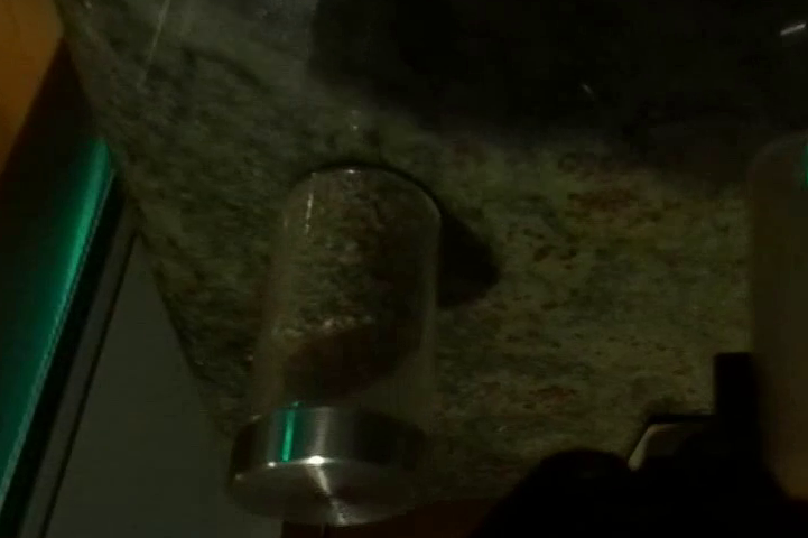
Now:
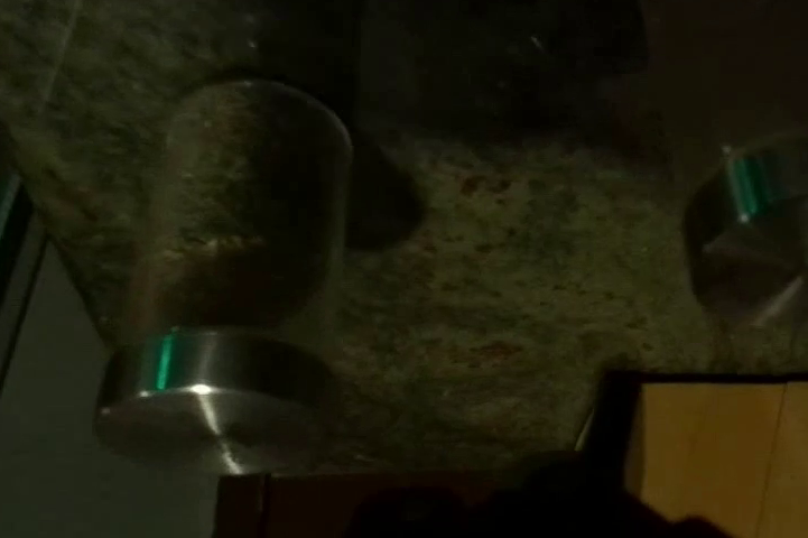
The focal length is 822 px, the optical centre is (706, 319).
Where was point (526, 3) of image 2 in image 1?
[606, 104]
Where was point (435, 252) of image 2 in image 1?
[504, 309]
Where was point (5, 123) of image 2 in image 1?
[138, 201]
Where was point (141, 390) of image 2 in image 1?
[269, 461]
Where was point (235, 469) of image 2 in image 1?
[342, 520]
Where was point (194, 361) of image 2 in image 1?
[312, 436]
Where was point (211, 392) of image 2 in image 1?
[325, 462]
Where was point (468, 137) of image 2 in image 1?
[544, 213]
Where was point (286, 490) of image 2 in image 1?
hidden
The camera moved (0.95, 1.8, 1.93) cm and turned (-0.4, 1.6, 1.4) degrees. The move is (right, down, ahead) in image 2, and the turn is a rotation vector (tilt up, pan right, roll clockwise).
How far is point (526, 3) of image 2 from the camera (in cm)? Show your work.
Match in image 1: (606, 104)
Lens distortion: small
With the camera's turn undone = (606, 104) rotated by (0.4, -1.6, -1.4) degrees = (577, 100)
Disparity in y = 100 - 3 = 97 px
Pixels from centre = 100 - 319 = -219 px
Depth = (focal length × move down - pixels from centre × move ahead) / disparity = (822 × 1.8 - (-219) × 1.93) / 97 = (1479.6 - (-422.67)) / 97 = 1902.27 / 97 = 19.6 cm
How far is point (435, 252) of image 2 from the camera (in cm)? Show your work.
Match in image 1: (504, 309)
Lens distortion: small
With the camera's turn undone = (504, 309) rotated by (0.4, -1.6, -1.4) degrees = (479, 308)
Disparity in y = 308 - 252 = 56 px
Pixels from centre = 308 - 319 = -11 px
Depth = (focal length × move down - pixels from centre × move ahead) / disparity = (822 × 1.8 - (-11) × 1.93) / 56 = (1479.6 - (-21.23)) / 56 = 1500.83 / 56 = 26.8 cm
